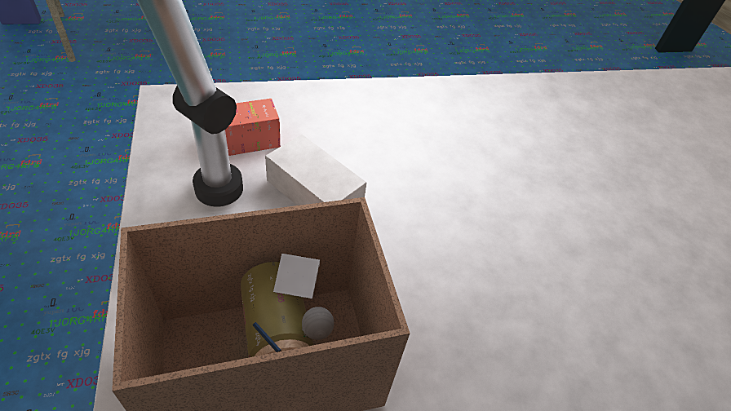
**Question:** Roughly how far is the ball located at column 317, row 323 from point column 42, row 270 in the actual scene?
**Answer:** 52.3 inches

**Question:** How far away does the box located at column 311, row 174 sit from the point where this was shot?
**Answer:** 36.1 inches

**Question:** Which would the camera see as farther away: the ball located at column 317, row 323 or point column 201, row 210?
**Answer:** Point column 201, row 210

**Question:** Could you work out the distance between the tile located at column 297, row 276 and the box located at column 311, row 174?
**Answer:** 11.3 inches

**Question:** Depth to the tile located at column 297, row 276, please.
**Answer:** 26.4 inches

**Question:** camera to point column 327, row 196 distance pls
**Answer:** 34.9 inches

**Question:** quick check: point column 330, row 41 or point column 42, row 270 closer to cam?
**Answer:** Point column 42, row 270

